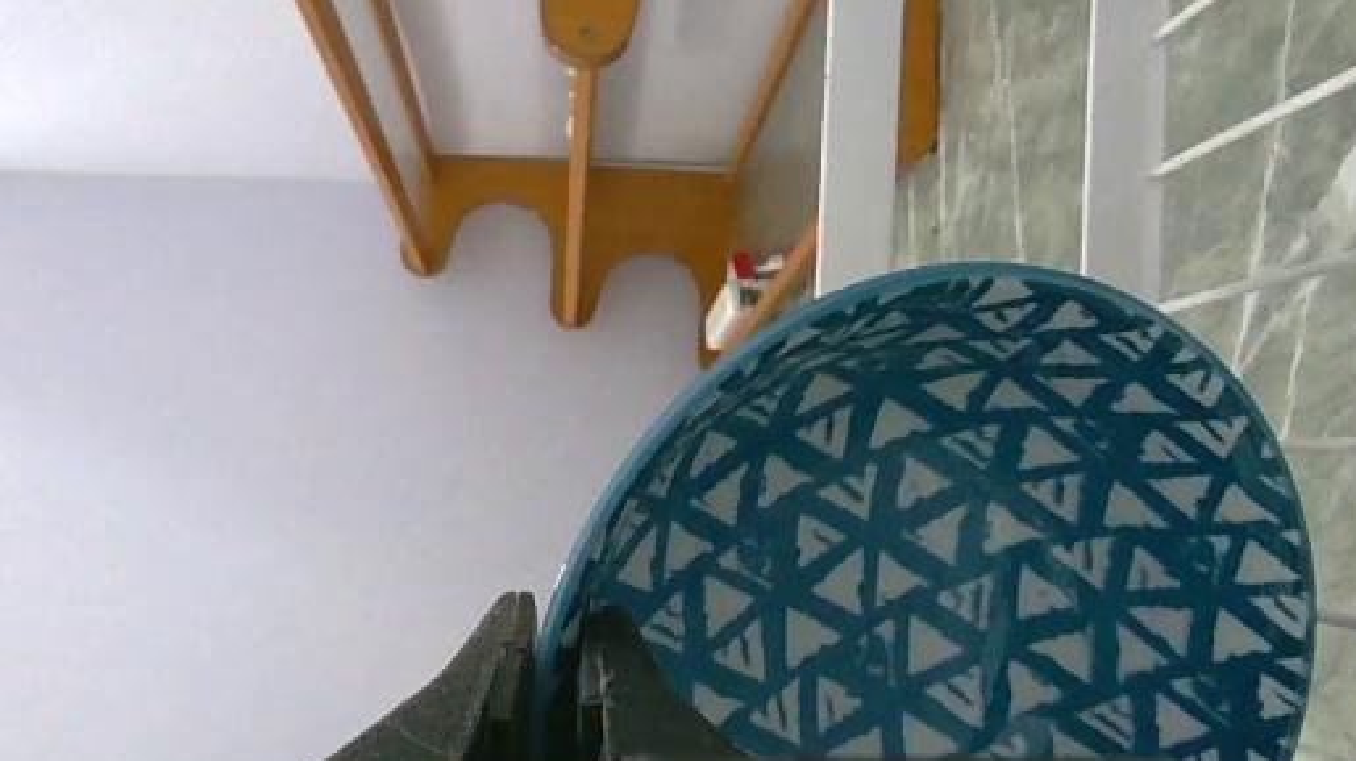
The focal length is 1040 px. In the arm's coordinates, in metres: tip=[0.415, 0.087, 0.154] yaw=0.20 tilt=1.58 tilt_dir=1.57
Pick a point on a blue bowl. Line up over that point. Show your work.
Blue bowl: at (972, 512)
Spot straight below the gripper: (1327, 640)
Gap right in the image: about -0.001 m
Gap up in the image: about 0.028 m
Image right, in the arm's axes = (cos(yaw), sin(yaw)) = (cos(0.20), sin(0.20)) = (0.980, 0.199)
Image up, in the arm's axes = (-sin(yaw), cos(yaw)) = (-0.199, 0.980)
Move = gap right * image right + gap up * image up = -0.001 * (0.980, 0.199) + 0.028 * (-0.199, 0.980) = (-0.007, 0.027) m
Target = tip + move = (0.415, 0.087) + (-0.007, 0.027) = (0.408, 0.114) m
Length of the move = sqrt((-0.007)^2 + 0.027^2) = 0.028 m
Lined up to begin with (within 0.02 m)? 0.028 >= 0.02, so no
